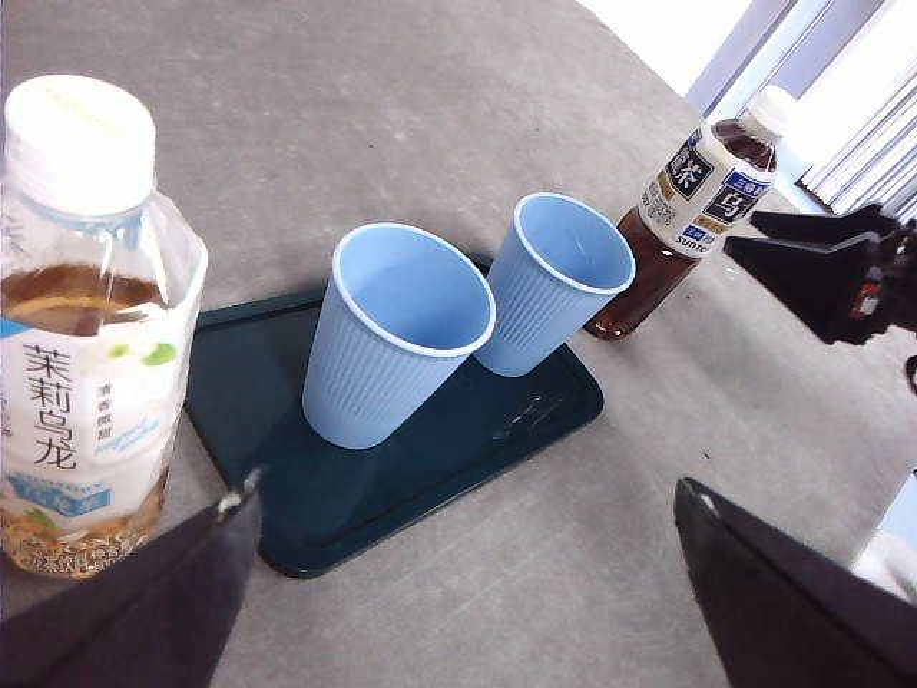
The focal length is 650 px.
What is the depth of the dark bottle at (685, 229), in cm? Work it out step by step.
Actual span ≈ 6.2 cm
Edge pixels: (643, 194), (709, 250)
Apparent span = sqrt((709 - 643)^2 + (250 - 194)^2) = 87 px
Distance = focal length * actual span / apparent span = 650 * 6.2 / 87 = 46.3 cm
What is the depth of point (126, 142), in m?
0.150
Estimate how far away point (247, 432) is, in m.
0.349
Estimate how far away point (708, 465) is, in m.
0.494
